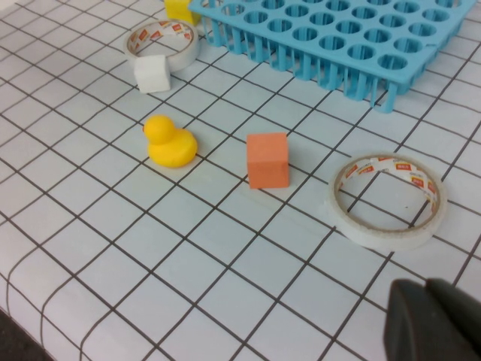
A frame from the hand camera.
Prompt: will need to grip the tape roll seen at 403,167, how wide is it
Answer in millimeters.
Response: 94 millimeters

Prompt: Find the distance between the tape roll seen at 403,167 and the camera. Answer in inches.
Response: 15.8 inches

